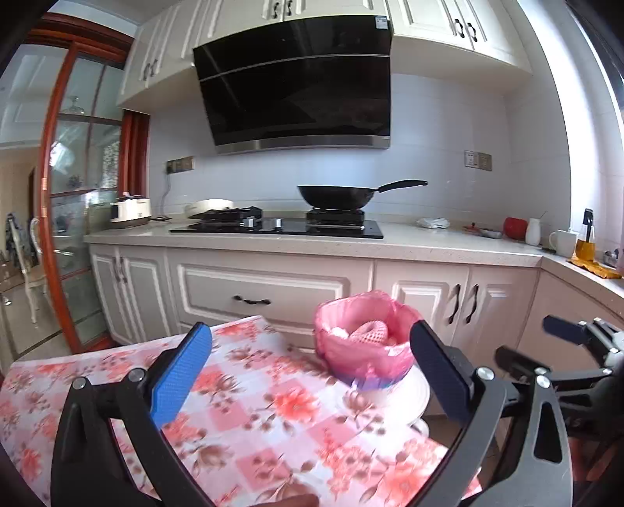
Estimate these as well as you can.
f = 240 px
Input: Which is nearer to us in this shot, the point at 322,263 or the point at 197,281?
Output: point at 322,263
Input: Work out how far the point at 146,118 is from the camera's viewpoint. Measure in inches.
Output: 50
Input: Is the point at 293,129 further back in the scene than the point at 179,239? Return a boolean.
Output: True
